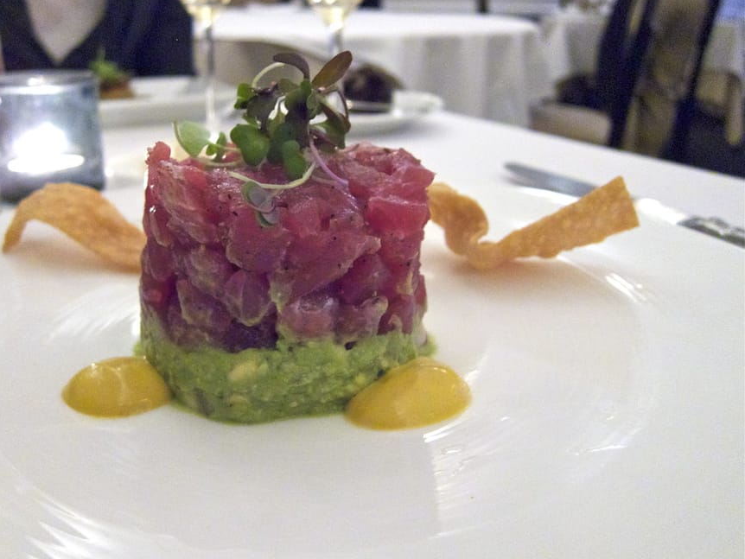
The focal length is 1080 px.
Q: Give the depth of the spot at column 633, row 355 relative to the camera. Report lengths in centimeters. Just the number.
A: 28.6
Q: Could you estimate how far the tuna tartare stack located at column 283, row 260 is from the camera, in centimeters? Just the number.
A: 27.1
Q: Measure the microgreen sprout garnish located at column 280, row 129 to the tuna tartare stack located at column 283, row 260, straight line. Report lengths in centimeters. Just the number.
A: 3.5
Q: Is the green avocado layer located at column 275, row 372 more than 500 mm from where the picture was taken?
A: no
